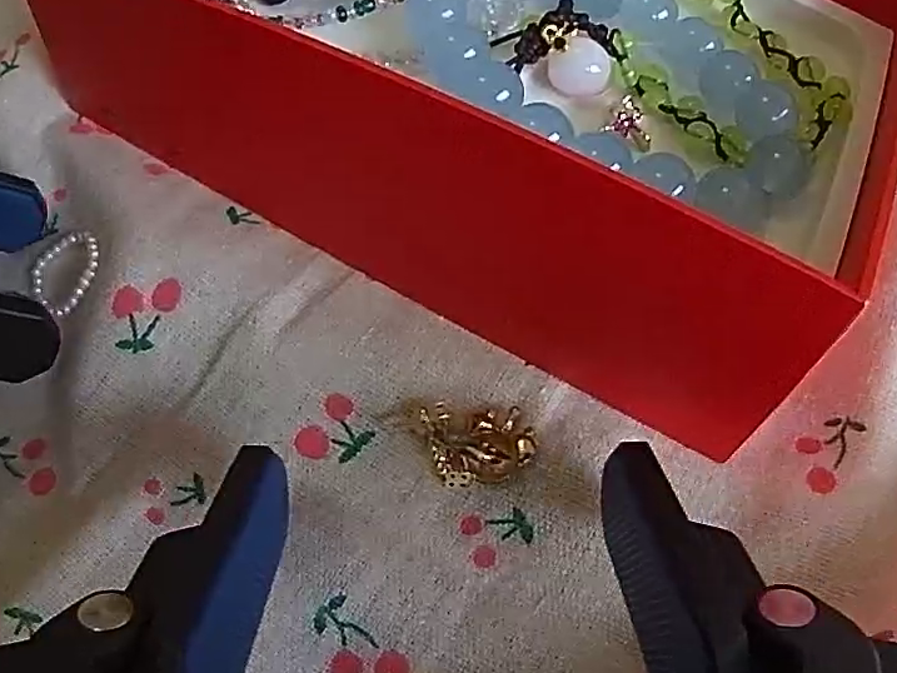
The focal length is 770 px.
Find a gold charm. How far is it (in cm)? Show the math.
Location: (489, 444)
Endpoints: (426, 445), (536, 452)
Span in pixels = sqrt((536 - 426)**2 + (452 - 445)**2) = 110 px
Actual span ~ 2.0 cm
Distance = focal length * actual span / span in pixels = 770 * 2.0 / 110 = 14.0 cm
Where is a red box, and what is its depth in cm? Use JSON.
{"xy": [683, 320], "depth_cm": 11.0}
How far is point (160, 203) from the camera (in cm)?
16.3
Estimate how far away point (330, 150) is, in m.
0.128
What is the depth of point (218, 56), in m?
0.126
